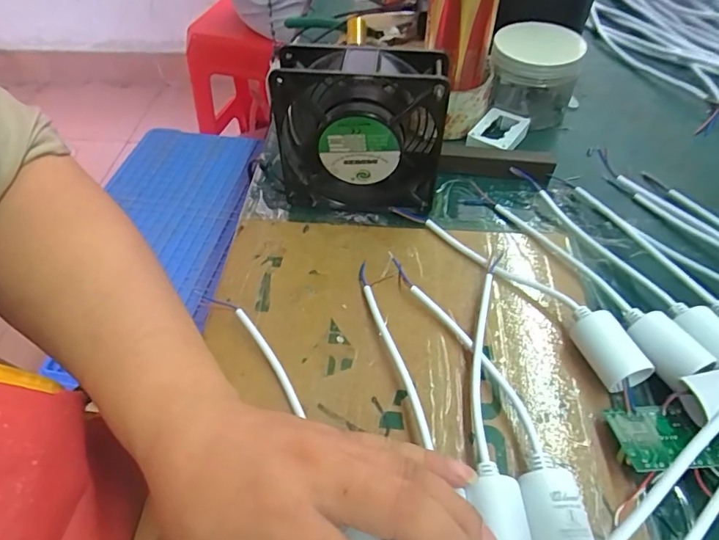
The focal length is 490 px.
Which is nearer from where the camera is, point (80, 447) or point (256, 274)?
point (80, 447)

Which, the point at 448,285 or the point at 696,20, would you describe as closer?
the point at 448,285

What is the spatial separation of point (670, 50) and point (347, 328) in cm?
50.3

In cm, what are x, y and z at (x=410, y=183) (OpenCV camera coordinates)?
(4.1, -6.9, 38.4)

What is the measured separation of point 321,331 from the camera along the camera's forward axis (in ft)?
1.079

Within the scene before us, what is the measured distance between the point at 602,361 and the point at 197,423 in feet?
0.751

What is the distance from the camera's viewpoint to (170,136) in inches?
38.09

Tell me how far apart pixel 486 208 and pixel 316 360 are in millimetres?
193

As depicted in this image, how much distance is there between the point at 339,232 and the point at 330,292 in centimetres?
5.8

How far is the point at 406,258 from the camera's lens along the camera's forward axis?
1.211 ft

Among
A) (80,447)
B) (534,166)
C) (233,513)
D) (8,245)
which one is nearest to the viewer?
(233,513)

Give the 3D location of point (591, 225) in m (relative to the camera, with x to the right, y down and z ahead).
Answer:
(0.190, -0.036, 0.398)

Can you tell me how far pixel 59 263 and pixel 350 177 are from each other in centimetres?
20.5

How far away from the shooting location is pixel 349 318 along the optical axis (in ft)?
1.098

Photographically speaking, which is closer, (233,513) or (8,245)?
(233,513)

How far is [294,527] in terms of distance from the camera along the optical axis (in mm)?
184

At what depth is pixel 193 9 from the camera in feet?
5.280

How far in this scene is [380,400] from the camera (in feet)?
0.969

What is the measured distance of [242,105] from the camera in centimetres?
163.2

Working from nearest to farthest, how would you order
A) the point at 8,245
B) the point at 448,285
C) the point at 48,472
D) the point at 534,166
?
the point at 48,472
the point at 8,245
the point at 448,285
the point at 534,166

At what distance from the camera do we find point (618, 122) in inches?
18.79

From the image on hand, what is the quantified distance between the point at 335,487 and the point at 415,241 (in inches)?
8.82

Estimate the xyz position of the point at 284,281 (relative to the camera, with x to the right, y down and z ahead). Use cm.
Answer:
(-5.6, 0.8, 35.6)
